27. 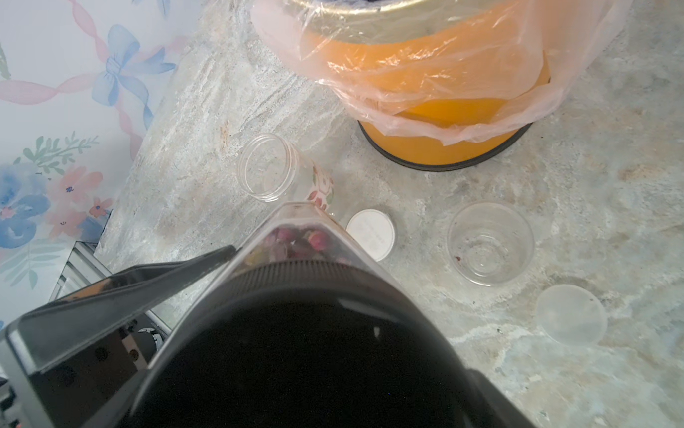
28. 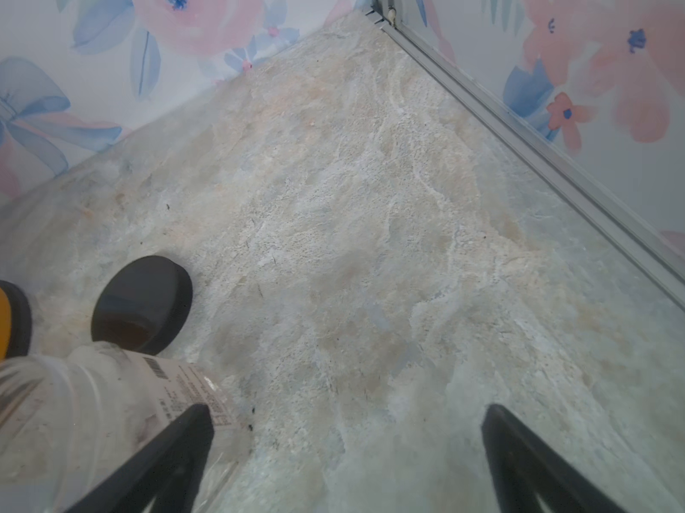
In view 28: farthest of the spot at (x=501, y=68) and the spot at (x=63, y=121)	The spot at (x=63, y=121)
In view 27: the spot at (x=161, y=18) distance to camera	627 mm
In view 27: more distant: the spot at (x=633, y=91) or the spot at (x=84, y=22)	The spot at (x=84, y=22)
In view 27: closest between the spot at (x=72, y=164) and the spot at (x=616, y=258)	The spot at (x=616, y=258)
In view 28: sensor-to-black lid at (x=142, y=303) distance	274 mm
